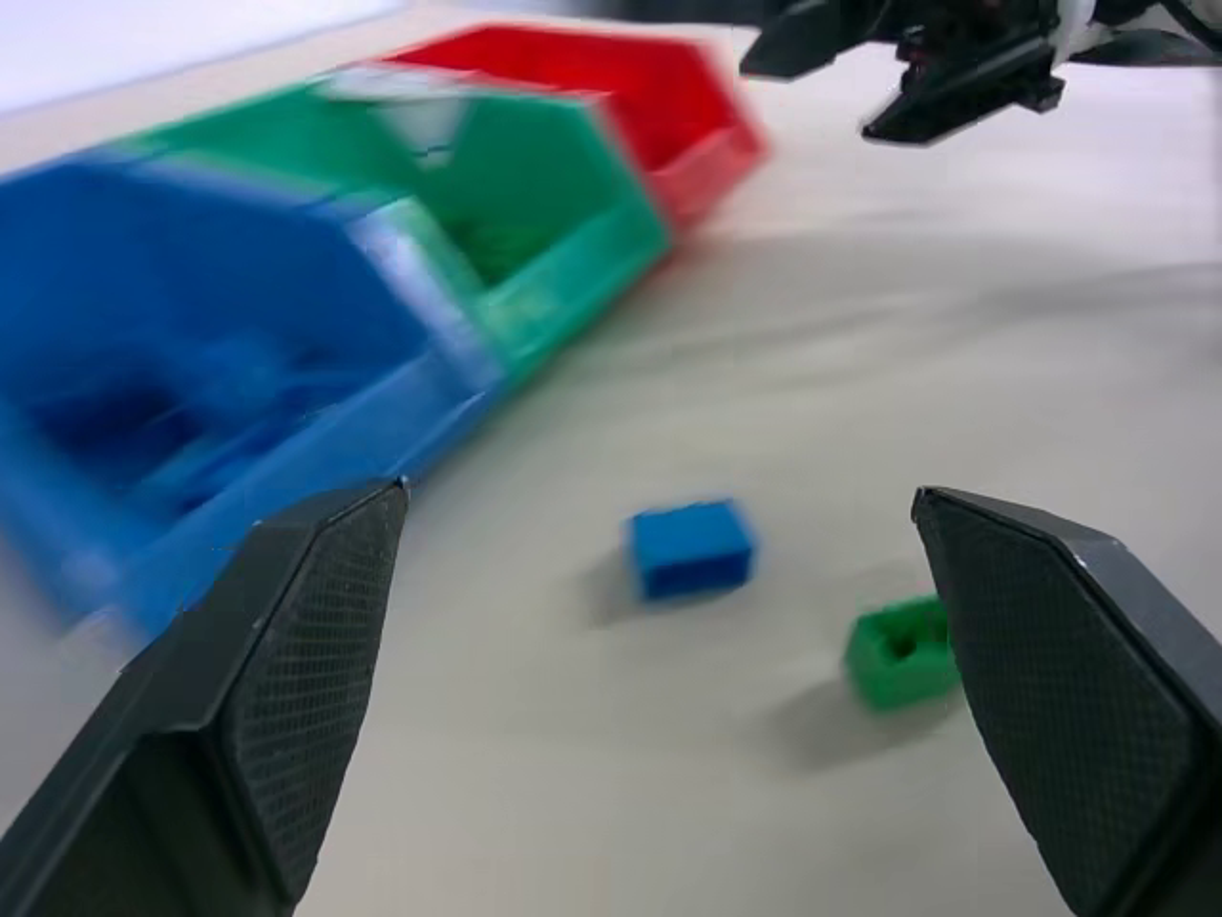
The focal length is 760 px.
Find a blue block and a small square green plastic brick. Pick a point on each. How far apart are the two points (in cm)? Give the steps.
Blue block: at (694, 549), depth ~ 19.8 cm
Small square green plastic brick: at (898, 660), depth ~ 16.5 cm
Difference across the image ~ 4.6 cm
Depth difference = 19.8 - 16.5 = 3.3 cm
Distance = sqrt(difference across the image**2 + depth difference**2) = sqrt(4.6**2 + 3.3**2) = 5.7 cm
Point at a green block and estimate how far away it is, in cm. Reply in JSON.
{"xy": [562, 243], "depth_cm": 27.2}
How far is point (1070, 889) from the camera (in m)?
0.07
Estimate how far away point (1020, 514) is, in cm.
8.4
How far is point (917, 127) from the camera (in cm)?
31.5
